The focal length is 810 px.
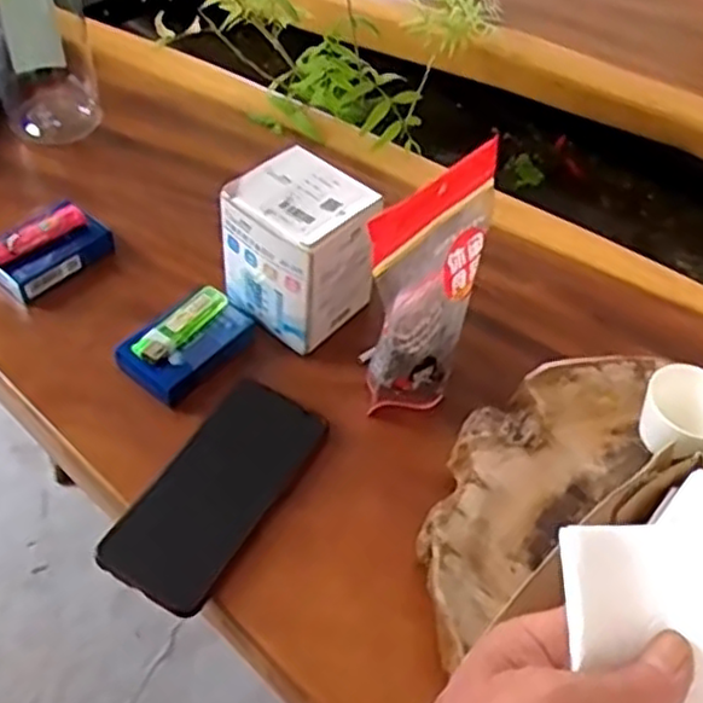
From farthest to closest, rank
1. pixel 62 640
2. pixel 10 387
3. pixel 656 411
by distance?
pixel 62 640 > pixel 10 387 > pixel 656 411

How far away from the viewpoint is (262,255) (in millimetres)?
575

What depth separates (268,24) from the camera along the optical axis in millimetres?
816

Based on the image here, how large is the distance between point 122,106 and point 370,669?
571mm

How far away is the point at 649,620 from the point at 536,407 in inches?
10.26

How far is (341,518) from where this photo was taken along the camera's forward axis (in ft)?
1.735

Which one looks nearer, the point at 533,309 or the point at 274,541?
the point at 274,541

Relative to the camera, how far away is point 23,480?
1.351 m

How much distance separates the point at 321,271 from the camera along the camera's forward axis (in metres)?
0.570

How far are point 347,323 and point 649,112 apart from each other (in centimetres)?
48.7

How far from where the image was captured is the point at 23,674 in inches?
46.13

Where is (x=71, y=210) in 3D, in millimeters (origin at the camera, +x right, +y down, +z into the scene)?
(-225, -113, 648)

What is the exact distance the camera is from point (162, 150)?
801 mm

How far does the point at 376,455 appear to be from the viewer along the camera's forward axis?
0.574m

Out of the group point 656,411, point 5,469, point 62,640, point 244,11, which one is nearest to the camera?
point 656,411

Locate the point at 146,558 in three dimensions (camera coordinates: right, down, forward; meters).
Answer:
(-0.125, 0.126, 0.498)

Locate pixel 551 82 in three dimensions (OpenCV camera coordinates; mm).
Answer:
(227, -306, 904)

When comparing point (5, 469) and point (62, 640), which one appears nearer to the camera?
point (62, 640)

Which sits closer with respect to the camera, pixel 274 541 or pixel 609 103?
pixel 274 541

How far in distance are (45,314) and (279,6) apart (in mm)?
382

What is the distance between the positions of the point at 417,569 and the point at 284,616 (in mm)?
92

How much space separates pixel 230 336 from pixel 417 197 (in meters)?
0.212

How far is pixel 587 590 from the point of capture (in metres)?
0.292
